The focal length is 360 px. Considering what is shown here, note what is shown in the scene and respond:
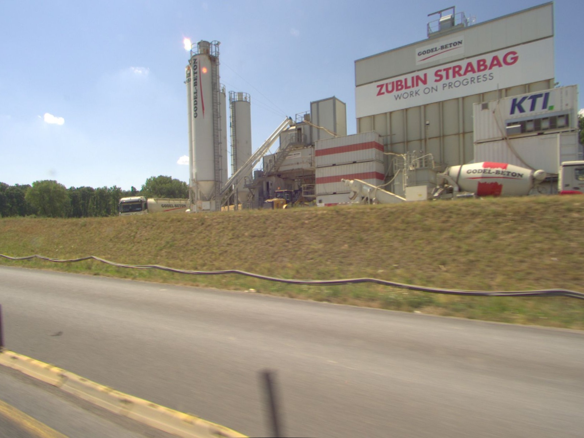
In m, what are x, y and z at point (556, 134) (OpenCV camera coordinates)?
(17.93, -5.50, 25.44)

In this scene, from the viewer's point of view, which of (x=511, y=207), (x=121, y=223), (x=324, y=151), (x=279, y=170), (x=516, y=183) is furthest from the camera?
(x=279, y=170)

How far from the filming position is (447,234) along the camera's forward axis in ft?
37.4

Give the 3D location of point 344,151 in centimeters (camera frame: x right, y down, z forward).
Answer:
(490, -606, 3409)

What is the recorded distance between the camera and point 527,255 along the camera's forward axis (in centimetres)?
974

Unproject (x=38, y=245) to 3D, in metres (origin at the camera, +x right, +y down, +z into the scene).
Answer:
(-15.67, 1.54, 21.36)

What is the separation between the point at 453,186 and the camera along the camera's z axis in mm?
25540

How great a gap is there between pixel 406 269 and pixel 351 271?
1591 millimetres

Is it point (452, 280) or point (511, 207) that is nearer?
point (452, 280)

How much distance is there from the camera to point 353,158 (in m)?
33.6

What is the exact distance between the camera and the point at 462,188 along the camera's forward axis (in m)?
25.4

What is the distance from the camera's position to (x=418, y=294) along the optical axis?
905cm

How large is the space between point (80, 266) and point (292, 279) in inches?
350

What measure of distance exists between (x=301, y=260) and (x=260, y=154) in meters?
29.0

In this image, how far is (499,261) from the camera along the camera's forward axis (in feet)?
32.4

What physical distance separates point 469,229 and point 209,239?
10.0m

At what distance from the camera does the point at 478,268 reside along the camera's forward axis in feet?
32.5

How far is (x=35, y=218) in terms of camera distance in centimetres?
2675

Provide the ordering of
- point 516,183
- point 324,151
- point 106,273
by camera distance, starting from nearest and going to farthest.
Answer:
point 106,273 → point 516,183 → point 324,151

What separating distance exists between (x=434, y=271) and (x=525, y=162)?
21.0 m

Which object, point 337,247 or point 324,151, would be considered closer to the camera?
point 337,247

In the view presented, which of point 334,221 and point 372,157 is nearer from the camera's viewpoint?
point 334,221

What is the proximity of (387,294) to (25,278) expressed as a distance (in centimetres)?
1078
